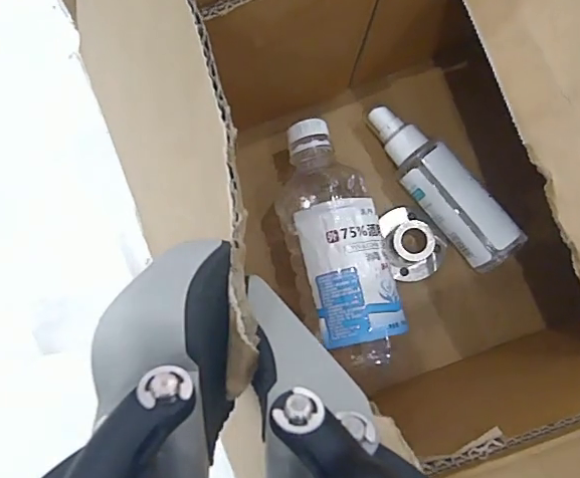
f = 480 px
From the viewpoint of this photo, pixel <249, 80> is 314 mm away.
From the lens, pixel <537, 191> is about 384 mm away.
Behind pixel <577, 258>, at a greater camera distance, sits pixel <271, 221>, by 120 mm.
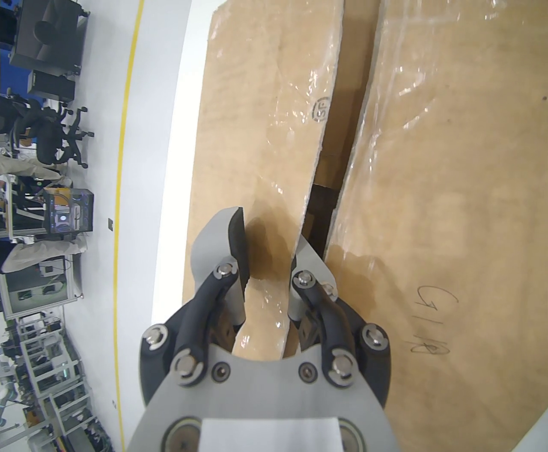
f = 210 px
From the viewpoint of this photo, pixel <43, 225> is 2176 mm away.
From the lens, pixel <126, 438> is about 2570 mm away.
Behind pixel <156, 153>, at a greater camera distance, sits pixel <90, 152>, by 682 mm.
